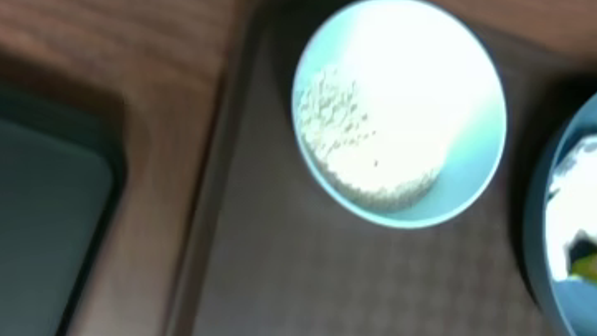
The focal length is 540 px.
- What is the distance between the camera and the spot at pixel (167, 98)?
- About 29.8 centimetres from the camera.
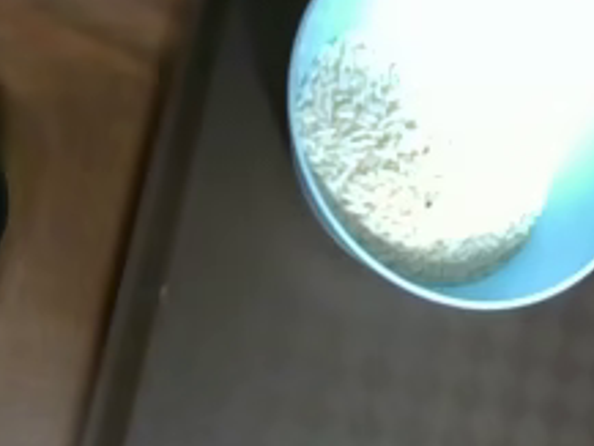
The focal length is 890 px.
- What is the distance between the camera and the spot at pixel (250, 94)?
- About 30.2 centimetres from the camera.
